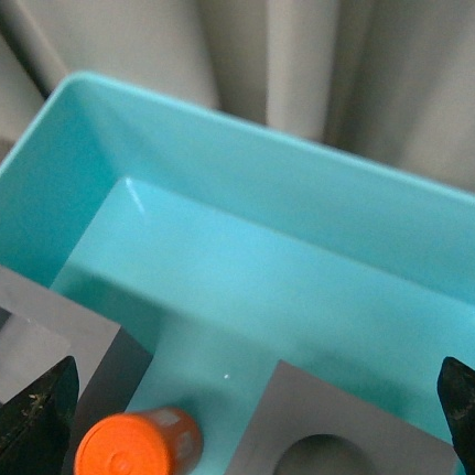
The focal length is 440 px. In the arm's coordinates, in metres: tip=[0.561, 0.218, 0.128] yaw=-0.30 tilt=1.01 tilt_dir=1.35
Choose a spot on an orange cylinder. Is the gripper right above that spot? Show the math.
Orange cylinder: pixel (123, 468)
Spot straight below the gripper: (255, 433)
Gap right in the picture ≈ -0.060 m
Gap up in the picture ≈ -0.016 m
Picture right, in the arm's axes = (cos(yaw), sin(yaw)) = (cos(-0.30), sin(-0.30)) = (0.955, -0.296)
Picture up, in the arm's axes = (-sin(yaw), cos(yaw)) = (0.296, 0.955)
Move = gap right × picture right + gap up × picture up = -0.060 × (0.955, -0.296) + (-0.016) × (0.296, 0.955) = (-0.062, 0.002) m
Goal = tip + move = (0.561, 0.218) + (-0.062, 0.002) = (0.499, 0.220) m
Distance to move = √((-0.062)² + 0.002²) = 0.062 m
Lined up (within 0.02 m)? 0.062 ≥ 0.02, so no
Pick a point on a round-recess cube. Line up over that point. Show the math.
Round-recess cube: pixel (301, 414)
Spot straight below the gripper: (255, 433)
Gap right in the picture ≈ 0.022 m
Gap up in the picture ≈ 0.008 m
Picture right, in the arm's axes = (cos(yaw), sin(yaw)) = (cos(-0.30), sin(-0.30)) = (0.955, -0.296)
Picture up, in the arm's axes = (-sin(yaw), cos(yaw)) = (0.296, 0.955)
Move = gap right × picture right + gap up × picture up = 0.022 × (0.955, -0.296) + 0.008 × (0.296, 0.955) = (0.023, 0.001) m
Goal = tip + move = (0.561, 0.218) + (0.023, 0.001) = (0.584, 0.219) m
Distance to move = √(0.023² + 0.001²) = 0.023 m
Lined up already (within 0.02 m)? 0.023 ≥ 0.02, so no
